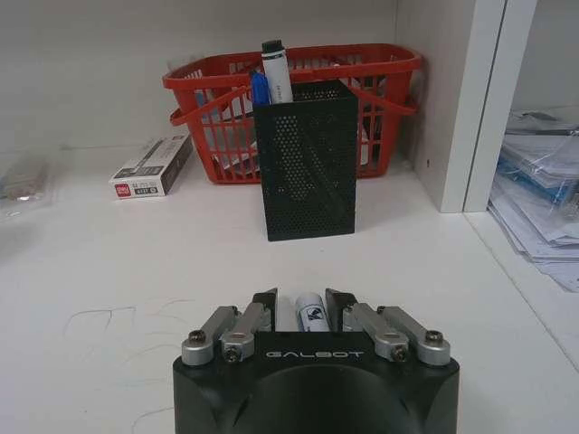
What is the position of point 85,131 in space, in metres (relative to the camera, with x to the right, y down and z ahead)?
(-0.305, -0.135, 0.537)

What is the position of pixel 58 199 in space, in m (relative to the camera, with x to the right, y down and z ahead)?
(-0.256, -0.023, 0.397)

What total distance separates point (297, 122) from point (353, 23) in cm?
28.2

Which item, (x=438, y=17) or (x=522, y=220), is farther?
(x=438, y=17)

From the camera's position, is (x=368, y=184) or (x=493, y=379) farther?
(x=368, y=184)

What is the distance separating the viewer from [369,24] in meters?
0.442

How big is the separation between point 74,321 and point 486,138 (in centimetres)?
32.3

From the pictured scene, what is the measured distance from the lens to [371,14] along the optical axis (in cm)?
43.6

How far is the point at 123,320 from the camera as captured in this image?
22.8 centimetres

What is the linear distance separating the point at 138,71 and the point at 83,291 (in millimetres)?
352

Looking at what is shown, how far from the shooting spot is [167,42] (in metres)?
0.466

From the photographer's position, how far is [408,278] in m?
0.241

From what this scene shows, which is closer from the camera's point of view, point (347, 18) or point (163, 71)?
point (347, 18)

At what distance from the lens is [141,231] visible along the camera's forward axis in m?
0.323

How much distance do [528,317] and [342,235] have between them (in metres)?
0.136

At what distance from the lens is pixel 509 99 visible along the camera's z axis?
0.255 meters

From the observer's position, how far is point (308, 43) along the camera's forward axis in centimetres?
45.8

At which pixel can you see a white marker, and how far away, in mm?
(308, 313), 203 mm
